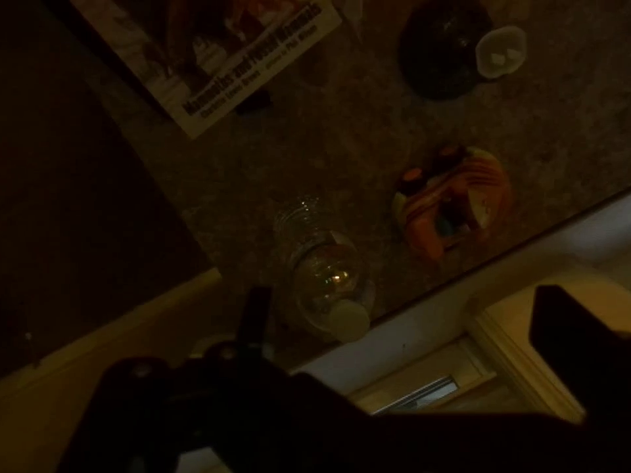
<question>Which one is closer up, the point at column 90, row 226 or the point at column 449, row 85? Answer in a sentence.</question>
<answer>It's the point at column 449, row 85.</answer>
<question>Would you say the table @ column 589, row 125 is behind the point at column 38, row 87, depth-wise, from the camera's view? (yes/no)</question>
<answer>no</answer>
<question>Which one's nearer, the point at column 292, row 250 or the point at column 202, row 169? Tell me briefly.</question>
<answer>The point at column 292, row 250.</answer>
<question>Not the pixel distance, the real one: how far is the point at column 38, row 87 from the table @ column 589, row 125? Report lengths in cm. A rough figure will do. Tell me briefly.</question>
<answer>About 89 centimeters apart.</answer>
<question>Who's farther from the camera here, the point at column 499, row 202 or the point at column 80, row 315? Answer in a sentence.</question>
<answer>It's the point at column 80, row 315.</answer>
